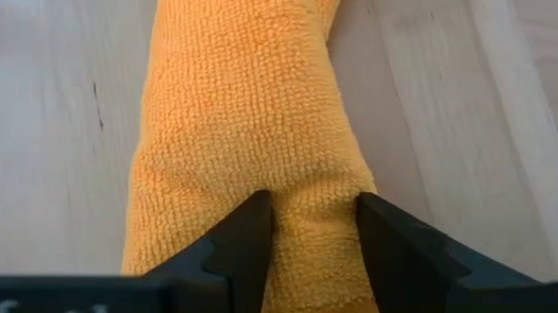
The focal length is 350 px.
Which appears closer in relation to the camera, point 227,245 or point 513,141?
point 227,245

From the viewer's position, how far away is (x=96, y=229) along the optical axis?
0.140 meters

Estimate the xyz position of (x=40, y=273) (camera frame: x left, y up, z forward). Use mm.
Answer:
(98, -48, 143)

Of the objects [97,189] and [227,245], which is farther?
[97,189]

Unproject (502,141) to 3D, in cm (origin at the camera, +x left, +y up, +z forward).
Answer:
(-7.4, 0.5, 11.2)

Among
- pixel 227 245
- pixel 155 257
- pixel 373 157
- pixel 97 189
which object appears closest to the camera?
pixel 227 245

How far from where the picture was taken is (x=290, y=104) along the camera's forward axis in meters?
0.103

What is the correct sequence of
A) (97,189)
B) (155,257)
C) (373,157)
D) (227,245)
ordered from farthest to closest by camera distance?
(97,189) > (373,157) > (155,257) > (227,245)

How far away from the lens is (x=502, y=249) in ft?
0.356

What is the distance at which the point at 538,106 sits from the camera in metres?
0.111

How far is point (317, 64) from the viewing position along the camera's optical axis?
0.356ft

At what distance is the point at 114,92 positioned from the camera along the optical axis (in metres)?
0.146

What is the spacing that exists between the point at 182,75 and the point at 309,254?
0.220 ft

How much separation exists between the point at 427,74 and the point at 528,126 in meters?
0.036

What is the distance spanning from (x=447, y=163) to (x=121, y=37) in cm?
14.0

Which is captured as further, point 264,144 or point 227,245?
point 264,144

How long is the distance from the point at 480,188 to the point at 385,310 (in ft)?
0.175

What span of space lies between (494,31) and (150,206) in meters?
0.127

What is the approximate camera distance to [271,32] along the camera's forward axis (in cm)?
10.8

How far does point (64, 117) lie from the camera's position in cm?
15.0

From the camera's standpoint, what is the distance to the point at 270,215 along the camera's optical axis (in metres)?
0.097

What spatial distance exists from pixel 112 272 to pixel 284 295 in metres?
0.079

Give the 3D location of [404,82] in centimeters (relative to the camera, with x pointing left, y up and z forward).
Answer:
(-4.4, 2.6, 12.1)
